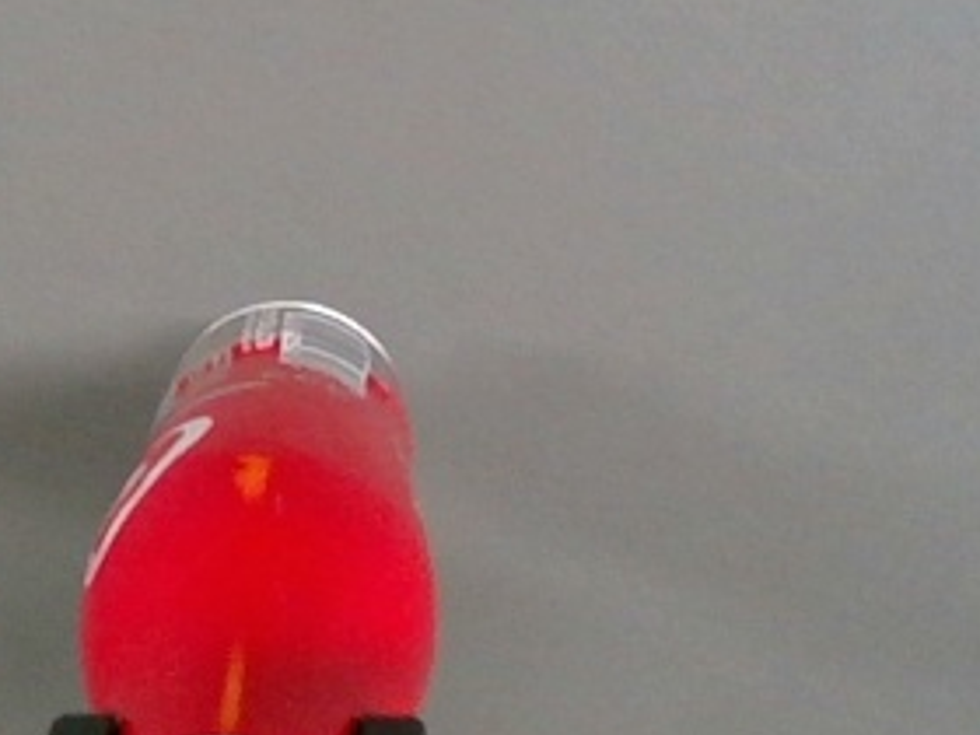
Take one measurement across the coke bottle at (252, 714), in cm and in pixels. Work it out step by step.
Actual size ≈ 3.4 cm
Edges: (101, 712), (409, 718)
Size in the image = √((409 − 101)² + (718 − 712)²) = 308 px
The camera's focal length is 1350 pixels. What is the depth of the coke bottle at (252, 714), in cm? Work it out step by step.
Distance = focal length × actual size ÷ size in the image = 1350 × 3.4 ÷ 308 = 14.9 cm
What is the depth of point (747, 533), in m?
0.387
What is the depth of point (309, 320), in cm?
26.7
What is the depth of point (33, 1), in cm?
34.9
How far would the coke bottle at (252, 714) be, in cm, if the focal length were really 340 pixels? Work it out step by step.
Distance = focal length × actual size ÷ size in the image = 340 × 3.4 ÷ 308 = 3.8 cm
